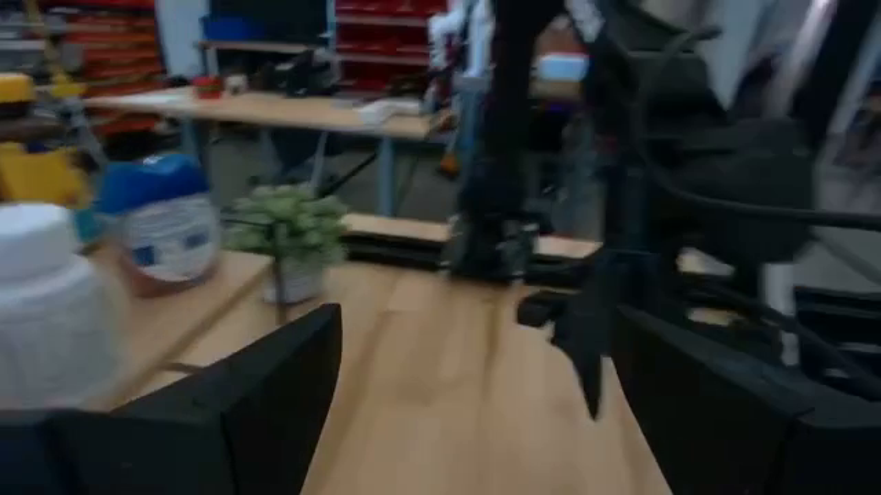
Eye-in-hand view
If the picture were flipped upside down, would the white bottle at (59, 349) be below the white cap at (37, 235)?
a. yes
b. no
b
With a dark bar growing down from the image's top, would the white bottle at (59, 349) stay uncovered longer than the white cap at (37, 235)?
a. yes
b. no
a
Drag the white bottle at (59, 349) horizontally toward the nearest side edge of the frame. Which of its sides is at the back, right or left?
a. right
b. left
a
